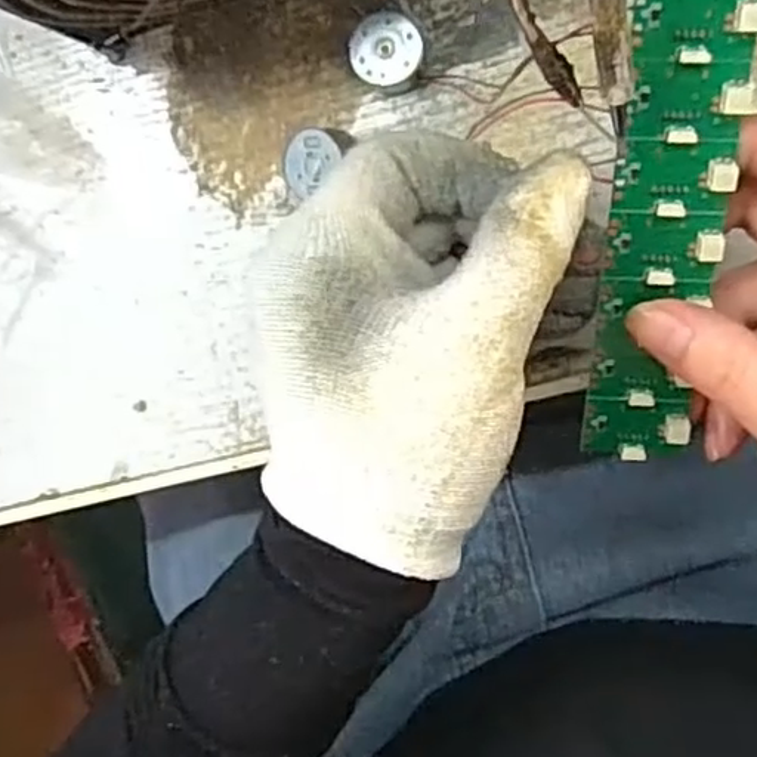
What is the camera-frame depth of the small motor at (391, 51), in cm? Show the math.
Edges: (385, 9), (385, 93)
Real size across the view ≈ 2.7 cm
Size in pixels = 93 - 9 = 84 px
Focal length ≈ 890 px
Depth = focal length × real size / size in pixels = 890 × 2.7 / 84 = 28.6 cm
